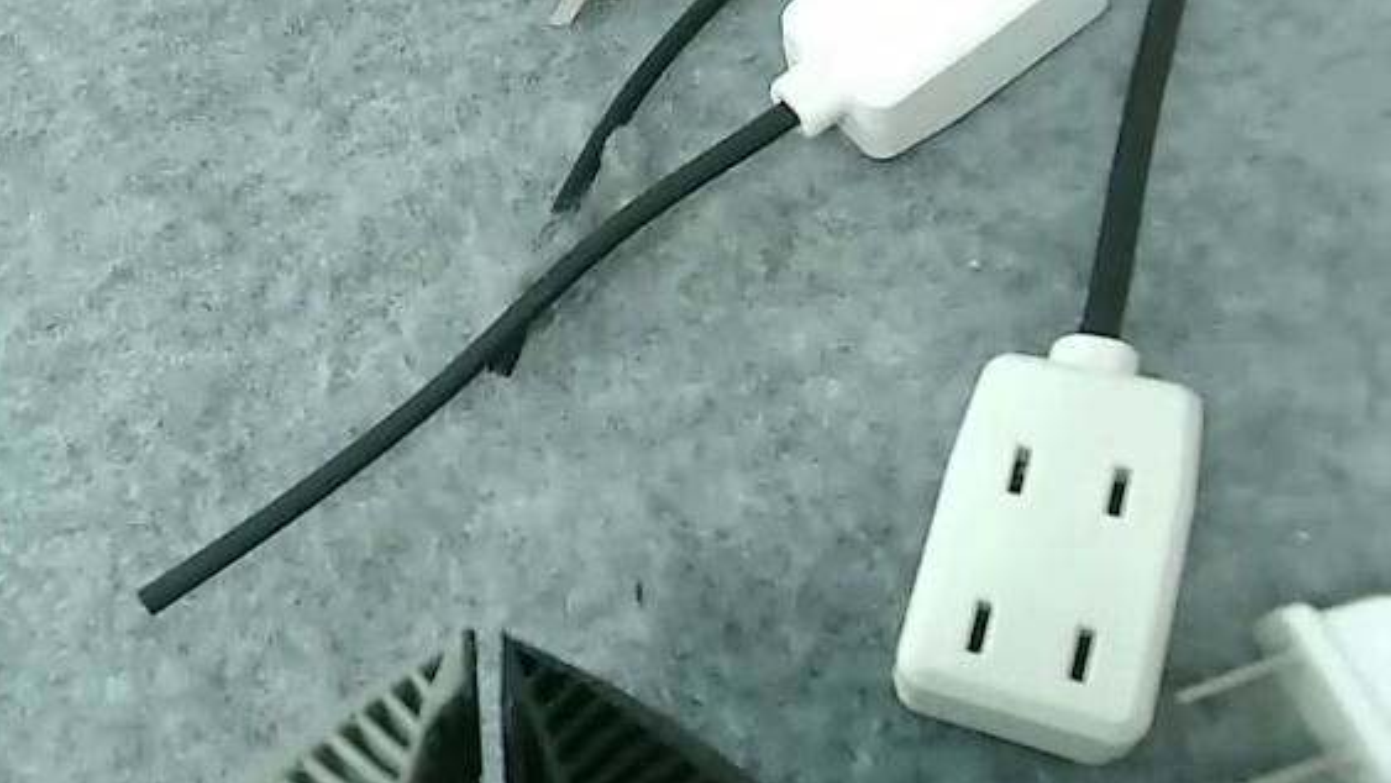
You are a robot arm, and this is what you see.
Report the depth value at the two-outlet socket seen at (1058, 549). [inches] 5.5
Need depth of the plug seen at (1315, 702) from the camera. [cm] 13.8
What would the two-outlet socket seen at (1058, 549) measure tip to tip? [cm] 5.7
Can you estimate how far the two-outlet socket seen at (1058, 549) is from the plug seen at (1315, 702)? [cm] 3.6
